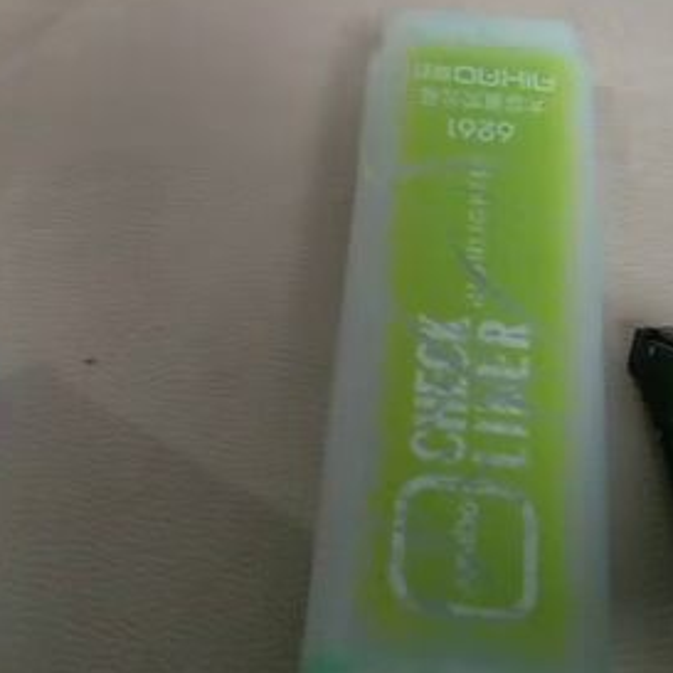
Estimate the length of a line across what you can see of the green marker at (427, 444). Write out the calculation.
True span ≈ 2.4 cm
Edge pixels: (326, 444), (602, 444)
Span in the image = 602 − 326 = 276 px
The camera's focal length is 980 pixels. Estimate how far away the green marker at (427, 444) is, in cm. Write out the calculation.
Depth = focal length × true span ÷ span in the image = 980 × 2.4 ÷ 276 = 8.5 cm
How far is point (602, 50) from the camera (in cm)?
12.4
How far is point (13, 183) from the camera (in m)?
0.115
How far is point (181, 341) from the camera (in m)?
0.104
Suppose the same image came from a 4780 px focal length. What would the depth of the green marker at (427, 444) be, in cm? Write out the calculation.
Depth = focal length × true span ÷ span in the image = 4780 × 2.4 ÷ 276 = 41.6 cm
